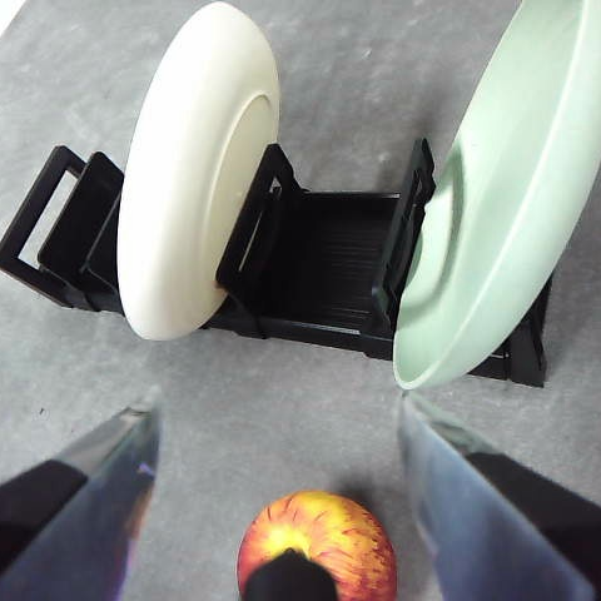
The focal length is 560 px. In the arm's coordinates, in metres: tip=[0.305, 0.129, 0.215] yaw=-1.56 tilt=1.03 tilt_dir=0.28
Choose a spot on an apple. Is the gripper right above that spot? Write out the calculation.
Apple: at (317, 539)
Going straight down, the gripper lands at: (435, 560)
Gap right in the picture ~ -0.041 m
Gap up in the picture ~ 0.001 m
Picture right, in the arm's axes = (cos(yaw), sin(yaw)) = (cos(-1.56), sin(-1.56)) = (0.011, -1.000)
Picture up, in the arm's axes = (-sin(yaw), cos(yaw)) = (1.000, 0.011)
Move = gap right * picture right + gap up * picture up = -0.041 * (0.011, -1.000) + 0.001 * (1.000, 0.011) = (0.001, 0.041) m
Goal = tip + move = (0.305, 0.129) + (0.001, 0.041) = (0.306, 0.170) m
Distance to move = sqrt(0.001**2 + 0.041**2) = 0.041 m
Lined up (within 0.02 m)? 0.041 >= 0.02, so no
